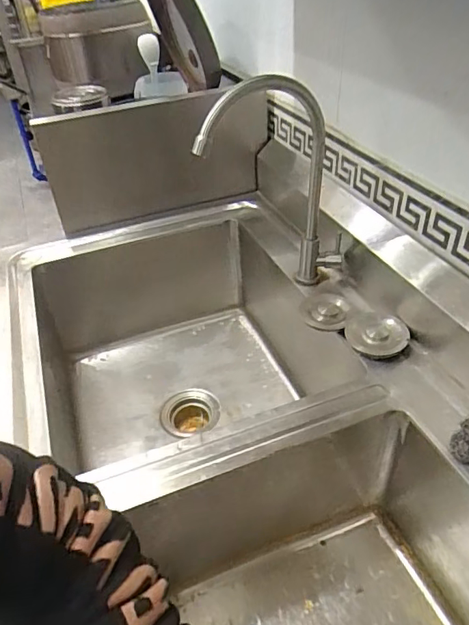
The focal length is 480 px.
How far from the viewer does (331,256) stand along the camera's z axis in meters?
0.775

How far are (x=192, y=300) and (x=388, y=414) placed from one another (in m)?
0.638

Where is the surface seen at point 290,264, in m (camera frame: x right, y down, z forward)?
(0.098, -0.084, 0.853)

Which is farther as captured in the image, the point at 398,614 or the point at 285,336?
the point at 285,336

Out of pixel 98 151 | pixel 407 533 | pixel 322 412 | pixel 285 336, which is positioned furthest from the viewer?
pixel 285 336

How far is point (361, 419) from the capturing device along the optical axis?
58.1 cm

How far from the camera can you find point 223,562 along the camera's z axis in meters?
0.672

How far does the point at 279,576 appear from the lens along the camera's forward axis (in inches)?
26.42

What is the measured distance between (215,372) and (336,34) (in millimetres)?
653

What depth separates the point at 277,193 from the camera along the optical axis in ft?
3.433

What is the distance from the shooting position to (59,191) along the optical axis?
0.961 meters

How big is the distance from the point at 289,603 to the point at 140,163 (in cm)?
82.5

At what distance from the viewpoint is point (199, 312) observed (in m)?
1.145

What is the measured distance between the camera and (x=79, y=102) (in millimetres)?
1233

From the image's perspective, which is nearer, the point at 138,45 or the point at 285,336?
the point at 285,336

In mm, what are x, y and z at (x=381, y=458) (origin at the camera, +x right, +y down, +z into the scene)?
(196, 194, 645)

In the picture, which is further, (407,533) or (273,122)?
(273,122)

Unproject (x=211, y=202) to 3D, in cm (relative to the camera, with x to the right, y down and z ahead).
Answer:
(-4.8, -23.3, 102.4)

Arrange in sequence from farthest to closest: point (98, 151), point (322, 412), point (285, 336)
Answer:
point (285, 336), point (98, 151), point (322, 412)

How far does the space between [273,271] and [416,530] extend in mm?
581

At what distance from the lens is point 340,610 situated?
644mm

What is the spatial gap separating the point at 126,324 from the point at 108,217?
23.2 cm

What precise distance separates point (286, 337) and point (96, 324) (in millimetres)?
426
